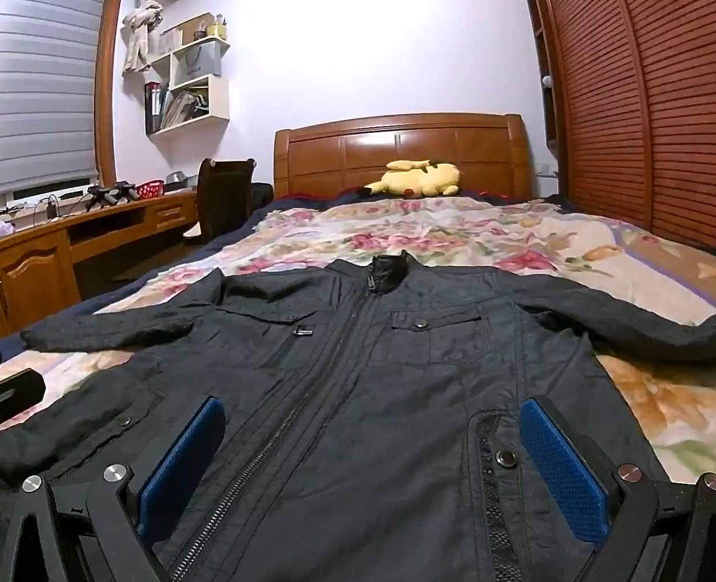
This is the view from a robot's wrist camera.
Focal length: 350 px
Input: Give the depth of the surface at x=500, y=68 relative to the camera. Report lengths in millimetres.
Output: 1760 millimetres
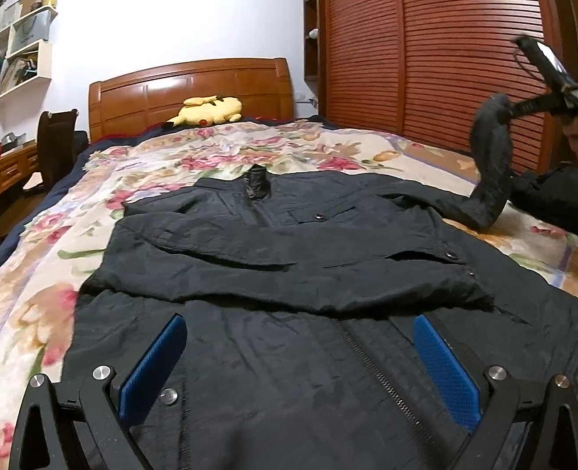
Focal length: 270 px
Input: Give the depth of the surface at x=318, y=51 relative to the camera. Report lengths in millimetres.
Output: 1500 millimetres
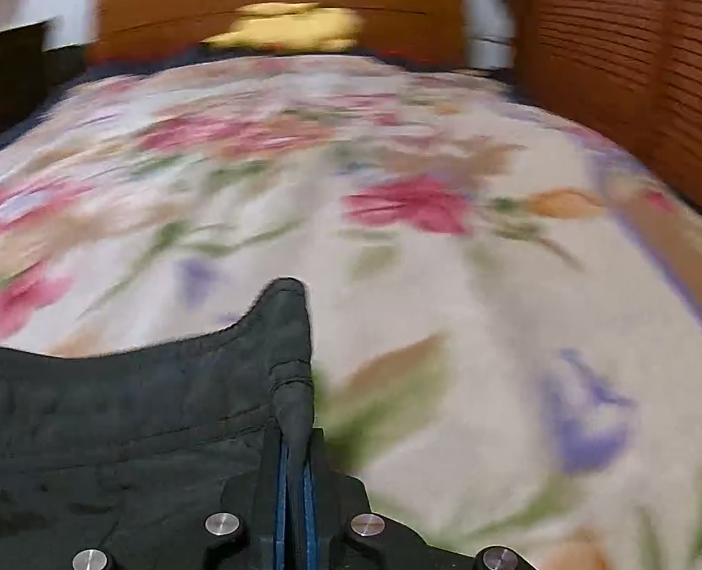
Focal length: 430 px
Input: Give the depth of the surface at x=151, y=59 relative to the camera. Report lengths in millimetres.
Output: 1483 millimetres
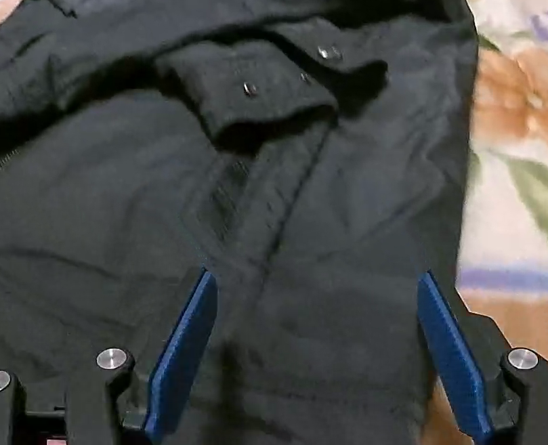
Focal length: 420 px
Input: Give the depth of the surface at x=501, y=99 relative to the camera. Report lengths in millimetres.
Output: 241 millimetres
